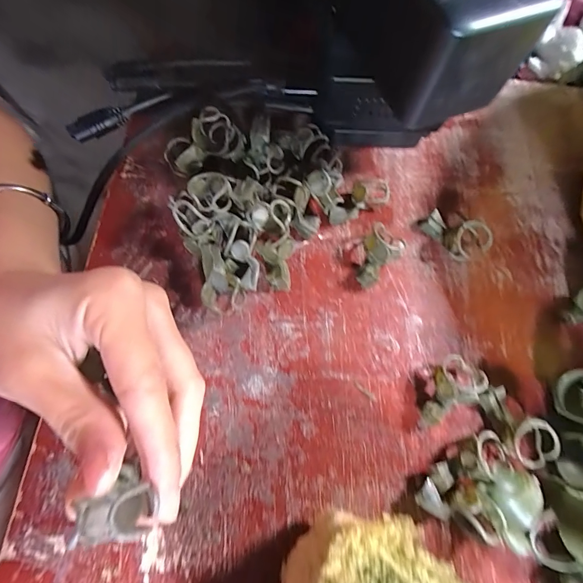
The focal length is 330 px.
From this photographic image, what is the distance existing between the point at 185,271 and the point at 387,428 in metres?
0.14

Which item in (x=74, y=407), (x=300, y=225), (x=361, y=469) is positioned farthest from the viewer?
(x=300, y=225)

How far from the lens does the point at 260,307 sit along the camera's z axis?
186mm

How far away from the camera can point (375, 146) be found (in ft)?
0.72

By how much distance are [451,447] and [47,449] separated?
19.9 cm

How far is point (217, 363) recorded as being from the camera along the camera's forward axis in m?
0.18

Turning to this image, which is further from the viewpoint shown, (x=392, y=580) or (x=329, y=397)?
(x=329, y=397)

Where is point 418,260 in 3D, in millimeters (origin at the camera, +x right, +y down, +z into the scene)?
(75, -19, 197)

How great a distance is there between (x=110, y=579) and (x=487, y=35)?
26.8 cm

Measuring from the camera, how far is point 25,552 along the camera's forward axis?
148 mm

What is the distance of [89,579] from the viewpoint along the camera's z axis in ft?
0.48

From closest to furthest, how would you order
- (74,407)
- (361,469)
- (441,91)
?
(74,407) → (441,91) → (361,469)

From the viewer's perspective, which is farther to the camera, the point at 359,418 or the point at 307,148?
the point at 307,148

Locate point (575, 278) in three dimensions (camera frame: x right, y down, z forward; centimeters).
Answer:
(17.0, -0.8, 19.9)

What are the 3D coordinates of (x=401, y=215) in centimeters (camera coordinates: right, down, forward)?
(6.8, -4.7, 20.6)

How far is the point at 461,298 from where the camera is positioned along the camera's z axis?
0.19 m

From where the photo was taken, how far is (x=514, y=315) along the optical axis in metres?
0.19

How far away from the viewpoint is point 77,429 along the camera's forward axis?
10.9cm

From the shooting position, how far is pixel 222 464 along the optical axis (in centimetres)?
16.2

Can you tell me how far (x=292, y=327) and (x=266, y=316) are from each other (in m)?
0.02

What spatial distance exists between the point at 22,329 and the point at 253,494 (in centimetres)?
12.1

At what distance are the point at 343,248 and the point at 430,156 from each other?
0.295 ft
